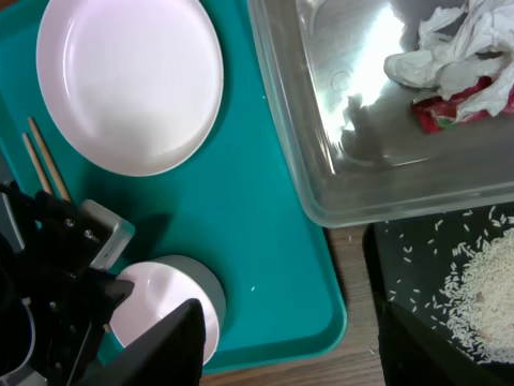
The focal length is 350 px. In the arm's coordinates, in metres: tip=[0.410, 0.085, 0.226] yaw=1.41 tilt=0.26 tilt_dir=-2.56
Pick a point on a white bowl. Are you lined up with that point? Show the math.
White bowl: pixel (170, 279)
Going straight down, the gripper lands at: (335, 172)
Offset right in the image ≈ -0.167 m
Offset up in the image ≈ -0.119 m
Image right, in the arm's axes = (cos(yaw), sin(yaw)) = (cos(1.41), sin(1.41)) = (0.160, 0.987)
Image up, in the arm's axes = (-sin(yaw), cos(yaw)) = (-0.987, 0.160)
Move = offset right × image right + offset up × image up = -0.167 × (0.160, 0.987) + (-0.119) × (-0.987, 0.160) = (0.091, -0.184) m
New position = tip + move = (0.410, 0.085) + (0.091, -0.184) = (0.501, -0.099) m
Length of the move = √(0.091² + (-0.184)²) = 0.205 m
Lined up (within 0.02 m)? 0.205 ≥ 0.02, so no
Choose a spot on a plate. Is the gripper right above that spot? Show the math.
Plate: pixel (130, 70)
Going straight down, the gripper lands at: (335, 172)
Offset right in the image ≈ -0.195 m
Offset up in the image ≈ 0.090 m
Image right, in the arm's axes = (cos(yaw), sin(yaw)) = (cos(1.41), sin(1.41)) = (0.160, 0.987)
Image up, in the arm's axes = (-sin(yaw), cos(yaw)) = (-0.987, 0.160)
Move = offset right × image right + offset up × image up = -0.195 × (0.160, 0.987) + 0.090 × (-0.987, 0.160) = (-0.120, -0.178) m
New position = tip + move = (0.410, 0.085) + (-0.120, -0.178) = (0.290, -0.093) m
Length of the move = √((-0.120)² + (-0.178)²) = 0.215 m
Lined up (within 0.02 m)? 0.215 ≥ 0.02, so no
